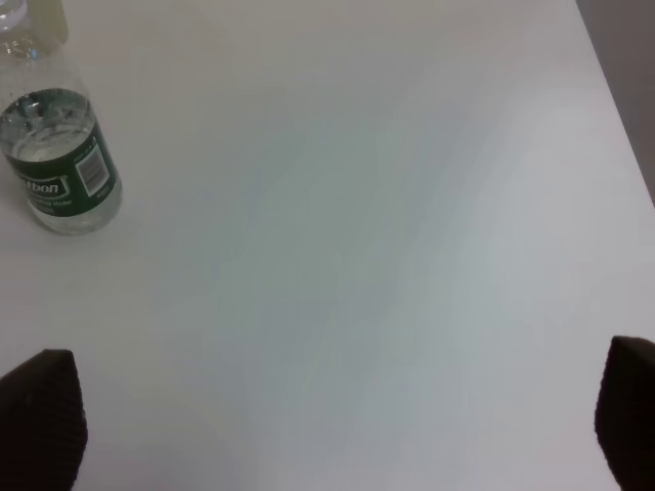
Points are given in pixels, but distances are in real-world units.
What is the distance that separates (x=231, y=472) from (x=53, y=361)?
240mm

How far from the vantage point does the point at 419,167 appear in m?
0.470

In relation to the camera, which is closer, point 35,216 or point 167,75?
point 35,216

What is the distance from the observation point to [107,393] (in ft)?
1.150

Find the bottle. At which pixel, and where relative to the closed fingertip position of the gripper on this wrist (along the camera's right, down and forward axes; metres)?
(55, 152), offset (-0.161, -0.087, 0.242)

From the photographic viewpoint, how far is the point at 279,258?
0.412 m

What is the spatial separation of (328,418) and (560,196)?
0.807 feet

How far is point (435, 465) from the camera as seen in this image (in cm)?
33.8

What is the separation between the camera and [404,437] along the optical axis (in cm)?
34.6

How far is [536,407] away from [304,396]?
0.443 ft

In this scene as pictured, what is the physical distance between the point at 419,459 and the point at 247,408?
99 mm

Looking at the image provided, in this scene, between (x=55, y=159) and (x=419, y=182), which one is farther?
(x=419, y=182)

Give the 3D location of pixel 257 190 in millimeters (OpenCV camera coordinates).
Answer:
(-49, -42, 446)

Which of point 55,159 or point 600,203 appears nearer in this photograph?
point 55,159

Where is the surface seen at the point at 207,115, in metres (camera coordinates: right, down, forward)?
(-0.093, -0.106, 0.489)

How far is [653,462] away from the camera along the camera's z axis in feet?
0.347

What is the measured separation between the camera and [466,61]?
1.803 feet

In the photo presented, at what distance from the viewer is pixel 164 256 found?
1.336 ft
